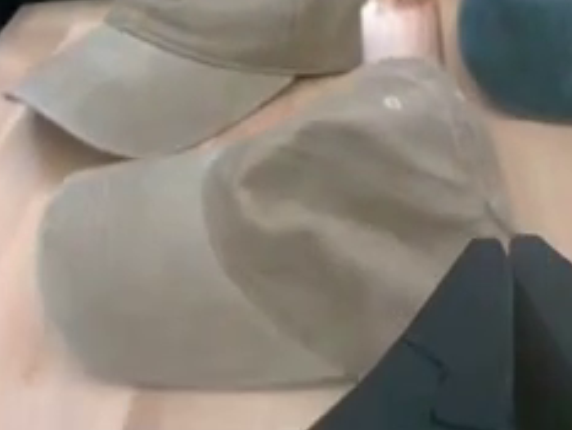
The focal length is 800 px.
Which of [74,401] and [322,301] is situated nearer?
[322,301]

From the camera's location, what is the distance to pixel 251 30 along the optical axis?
47.6cm

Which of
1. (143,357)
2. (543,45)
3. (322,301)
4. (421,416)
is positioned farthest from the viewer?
(543,45)

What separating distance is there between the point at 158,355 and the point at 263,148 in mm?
93

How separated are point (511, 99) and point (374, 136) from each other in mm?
132

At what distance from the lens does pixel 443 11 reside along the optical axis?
546 mm

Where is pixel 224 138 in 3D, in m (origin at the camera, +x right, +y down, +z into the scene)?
(-0.034, -0.045, 0.473)

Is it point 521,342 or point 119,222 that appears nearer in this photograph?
point 521,342

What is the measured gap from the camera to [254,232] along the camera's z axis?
1.054ft

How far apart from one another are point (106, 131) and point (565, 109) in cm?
25.2

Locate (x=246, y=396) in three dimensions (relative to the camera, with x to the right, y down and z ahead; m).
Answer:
(-0.014, 0.072, 0.333)

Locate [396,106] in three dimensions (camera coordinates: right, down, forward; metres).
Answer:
(0.050, -0.048, 0.353)

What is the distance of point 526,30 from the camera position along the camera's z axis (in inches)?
17.22

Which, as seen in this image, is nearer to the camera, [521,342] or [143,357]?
[521,342]

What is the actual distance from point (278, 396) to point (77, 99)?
8.62 inches

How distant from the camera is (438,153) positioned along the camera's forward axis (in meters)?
0.353

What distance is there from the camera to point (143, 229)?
354mm

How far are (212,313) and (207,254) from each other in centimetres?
2.4

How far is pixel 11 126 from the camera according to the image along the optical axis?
0.530 meters

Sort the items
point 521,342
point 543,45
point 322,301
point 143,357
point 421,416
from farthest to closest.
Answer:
point 543,45 > point 143,357 > point 322,301 > point 521,342 > point 421,416

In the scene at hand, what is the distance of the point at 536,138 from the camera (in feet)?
1.372

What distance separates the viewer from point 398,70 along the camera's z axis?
38.2 centimetres

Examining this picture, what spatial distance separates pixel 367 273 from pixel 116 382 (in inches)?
4.80
